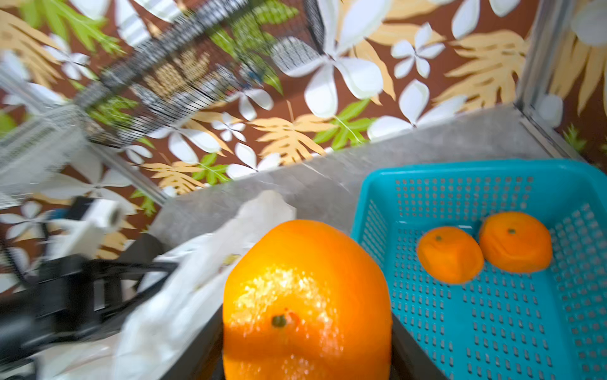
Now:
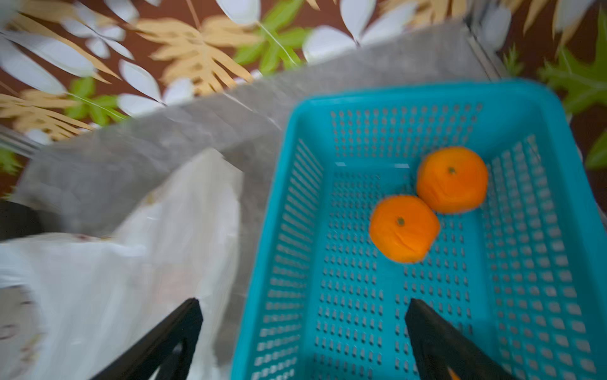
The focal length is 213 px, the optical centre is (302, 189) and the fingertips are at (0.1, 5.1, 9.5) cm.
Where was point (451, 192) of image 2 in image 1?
[513, 250]
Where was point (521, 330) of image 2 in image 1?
out of view
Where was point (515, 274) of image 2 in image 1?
[596, 336]
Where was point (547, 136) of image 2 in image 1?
[600, 205]
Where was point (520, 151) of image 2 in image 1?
[579, 217]
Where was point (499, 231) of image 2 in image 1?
[572, 293]
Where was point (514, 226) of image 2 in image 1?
[586, 287]
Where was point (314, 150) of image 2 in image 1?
[382, 210]
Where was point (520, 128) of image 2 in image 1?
[574, 198]
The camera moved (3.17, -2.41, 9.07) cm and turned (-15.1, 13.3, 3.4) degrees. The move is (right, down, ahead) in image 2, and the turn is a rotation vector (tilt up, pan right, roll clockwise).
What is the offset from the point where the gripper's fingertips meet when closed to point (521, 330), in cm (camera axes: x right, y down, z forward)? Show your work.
In image 1: out of view, so can't triangulate
Estimated depth ≈ 19.1 cm
Right of the camera ≈ 19.7 cm
Down from the camera ≈ 11.8 cm
Offset = (right, down, depth) - fingertips = (19.7, 11.8, 19.1) - (0.1, 5.1, 9.5) = (19.6, 6.7, 9.6) cm
Between the fingers? no
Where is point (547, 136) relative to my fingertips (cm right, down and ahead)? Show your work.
In image 1: (600, 205)
Lens distortion: small
With the camera's turn undone = (600, 205) rotated by (15.1, -13.3, -3.4) degrees = (492, 138)
Disparity in x = 492 - 547 = -55 px
Pixels from centre = 492 - 302 = 190 px
Depth = (focal length * move right - pixels from centre * move ahead) / disparity = (213 * 3.17 - 190 * 9.07) / (-55) = (675.21 - 1723.3) / (-55) = -1048.09 / (-55) = 19.1 cm
Right of the camera ≈ 22.0 cm
Down from the camera ≈ -4.4 cm
Offset = (right, down, depth) - fingertips = (22.0, -4.4, 19.1) - (0.1, 5.1, 9.5) = (21.9, -9.5, 9.6) cm
Between the fingers? no
